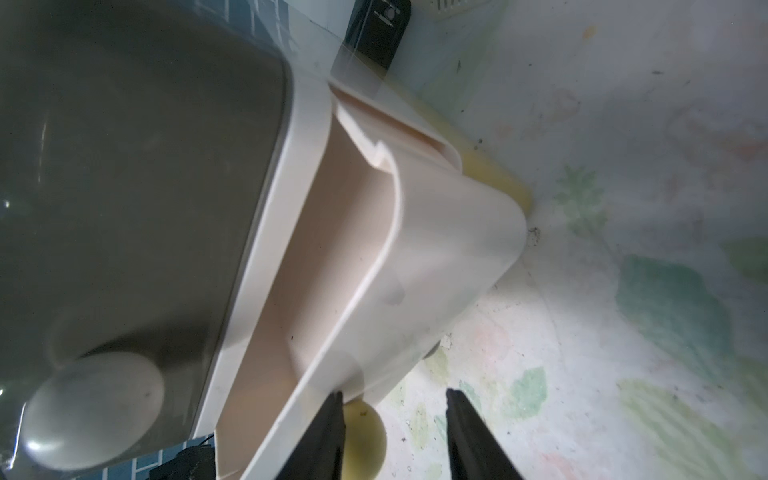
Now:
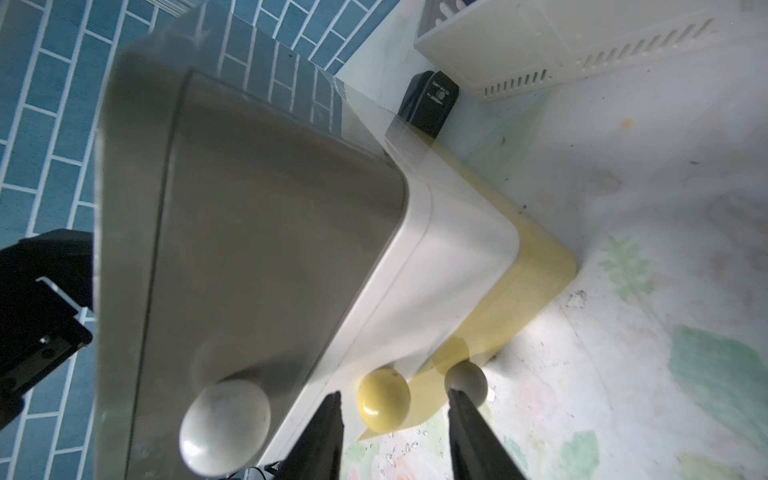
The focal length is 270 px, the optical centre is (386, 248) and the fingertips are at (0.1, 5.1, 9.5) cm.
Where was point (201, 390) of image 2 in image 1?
[58, 367]
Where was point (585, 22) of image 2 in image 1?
out of view
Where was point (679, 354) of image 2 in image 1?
[626, 284]
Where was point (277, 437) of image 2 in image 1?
[205, 407]
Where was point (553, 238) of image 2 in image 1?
[507, 172]
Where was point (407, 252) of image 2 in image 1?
[311, 168]
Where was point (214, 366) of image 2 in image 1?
[74, 338]
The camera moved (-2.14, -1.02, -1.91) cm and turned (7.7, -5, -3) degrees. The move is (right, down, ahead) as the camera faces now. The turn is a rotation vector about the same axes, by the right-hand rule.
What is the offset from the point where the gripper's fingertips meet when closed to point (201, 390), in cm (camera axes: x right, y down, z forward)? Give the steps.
Match in image 1: (58, 367)
Lens distortion: small
Corrected for the turn = (58, 367) rotated by (-7.7, 5, 3) degrees = (87, 382)
Shift in x = 87 - 201 = -114 px
Pixels from centre = 87 - 386 = -299 px
Depth = (focal length * move right - pixels from centre * move ahead) / shift = (270 * (-2.14) - (-299) * (-1.91)) / (-114) = (-577.8 - 571.09) / (-114) = -1148.89 / (-114) = 10.1 cm
Right of the camera: about -7.0 cm
Down from the camera: about 5.0 cm
Offset = (right, down, depth) - fingertips = (-7.0, 5.0, 10.1) - (0.1, 5.1, 9.5) = (-7.1, -0.1, 0.6) cm
Between the fingers? no
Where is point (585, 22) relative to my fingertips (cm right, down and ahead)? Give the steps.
Match in image 1: out of view, so can't triangulate
Depth by eye: about 14.9 cm
Right of the camera: about 10.9 cm
Down from the camera: about -11.6 cm
Offset = (right, down, depth) - fingertips = (10.9, -11.6, 14.9) - (0.1, 5.1, 9.5) = (10.8, -16.7, 5.4) cm
Between the fingers? no
